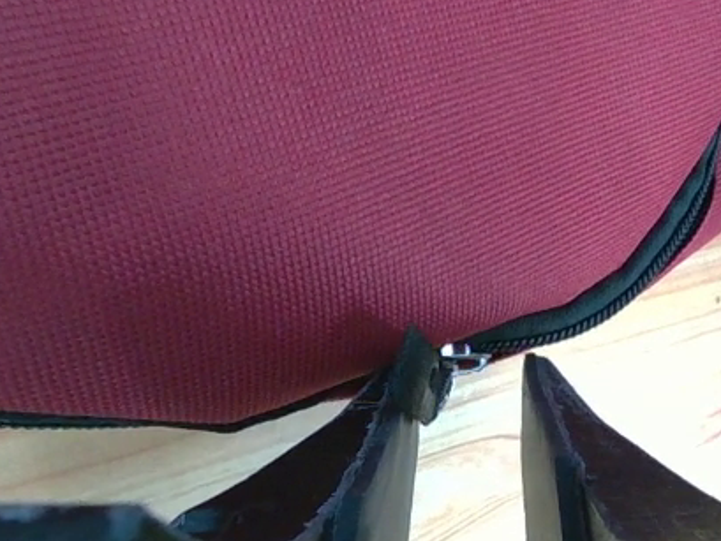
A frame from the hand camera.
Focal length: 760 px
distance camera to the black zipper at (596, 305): 15.8 centimeters.
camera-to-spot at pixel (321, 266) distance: 12.8 centimeters.
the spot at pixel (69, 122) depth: 11.0 centimeters.
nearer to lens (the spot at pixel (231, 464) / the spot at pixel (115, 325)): The spot at pixel (115, 325).
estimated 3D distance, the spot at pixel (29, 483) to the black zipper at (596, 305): 11.3 centimeters.
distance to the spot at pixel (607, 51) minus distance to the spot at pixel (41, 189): 2.8 centimeters.
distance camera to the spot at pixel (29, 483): 14.1 centimeters.
